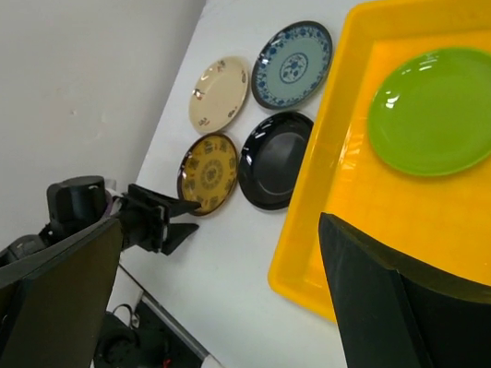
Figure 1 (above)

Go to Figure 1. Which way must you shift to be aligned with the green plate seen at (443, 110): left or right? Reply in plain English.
Confirmed: right.
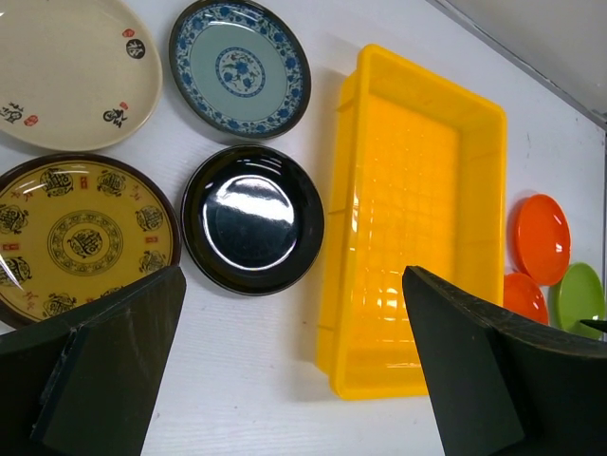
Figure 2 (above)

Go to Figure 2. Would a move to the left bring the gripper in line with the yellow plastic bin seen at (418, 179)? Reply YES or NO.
NO
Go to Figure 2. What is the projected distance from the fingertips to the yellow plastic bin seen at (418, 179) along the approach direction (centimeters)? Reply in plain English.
28.5 cm in the pointing direction.
